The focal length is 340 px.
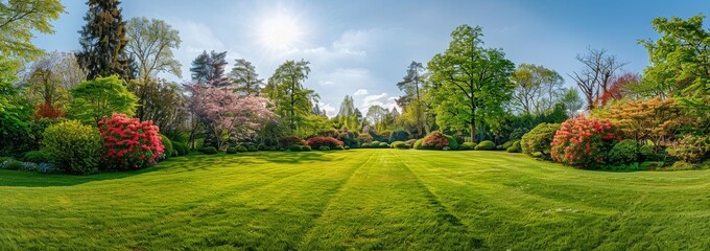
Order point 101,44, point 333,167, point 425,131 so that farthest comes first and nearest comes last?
point 425,131 > point 101,44 > point 333,167

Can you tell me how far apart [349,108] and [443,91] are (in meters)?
31.4

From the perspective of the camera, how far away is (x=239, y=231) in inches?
187

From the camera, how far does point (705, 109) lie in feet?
38.5

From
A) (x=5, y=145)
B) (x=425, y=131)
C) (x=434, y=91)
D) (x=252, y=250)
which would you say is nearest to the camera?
(x=252, y=250)

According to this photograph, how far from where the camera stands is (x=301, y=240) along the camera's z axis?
4.52 m

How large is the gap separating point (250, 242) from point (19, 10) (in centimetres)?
2159

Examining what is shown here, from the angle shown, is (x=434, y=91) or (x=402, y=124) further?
(x=402, y=124)

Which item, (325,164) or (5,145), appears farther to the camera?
(5,145)

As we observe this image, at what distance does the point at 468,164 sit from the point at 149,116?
23.2 m

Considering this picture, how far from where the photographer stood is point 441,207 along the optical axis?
18.8 feet

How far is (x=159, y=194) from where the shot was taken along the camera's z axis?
23.0 feet

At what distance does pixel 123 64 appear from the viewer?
26344 millimetres

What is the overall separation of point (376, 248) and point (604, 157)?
11.7 meters

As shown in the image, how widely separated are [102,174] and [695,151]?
20.4m

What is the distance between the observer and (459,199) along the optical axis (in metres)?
6.22

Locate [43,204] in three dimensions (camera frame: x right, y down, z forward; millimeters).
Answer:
(-5538, 1401, 6039)

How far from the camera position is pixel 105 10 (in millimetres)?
25109

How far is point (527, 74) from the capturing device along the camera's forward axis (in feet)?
142

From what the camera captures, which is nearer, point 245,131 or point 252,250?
point 252,250

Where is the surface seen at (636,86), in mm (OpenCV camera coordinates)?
(20673, -2877, 24969)

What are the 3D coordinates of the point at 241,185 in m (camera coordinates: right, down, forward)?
(-2.64, 1.40, 7.92)

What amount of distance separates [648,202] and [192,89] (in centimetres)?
2694
